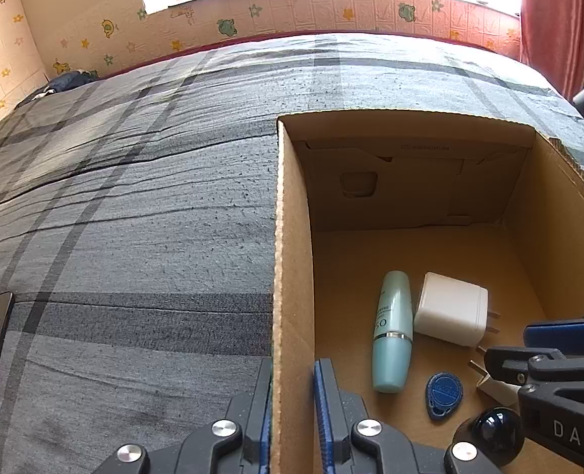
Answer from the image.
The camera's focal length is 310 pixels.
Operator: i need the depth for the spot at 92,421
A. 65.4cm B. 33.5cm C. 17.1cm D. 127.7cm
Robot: C. 17.1cm
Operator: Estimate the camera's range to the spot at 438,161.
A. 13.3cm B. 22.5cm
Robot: B. 22.5cm
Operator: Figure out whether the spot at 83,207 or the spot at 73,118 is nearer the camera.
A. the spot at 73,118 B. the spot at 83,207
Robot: B. the spot at 83,207
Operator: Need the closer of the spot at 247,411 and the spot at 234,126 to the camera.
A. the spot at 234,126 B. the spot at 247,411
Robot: B. the spot at 247,411
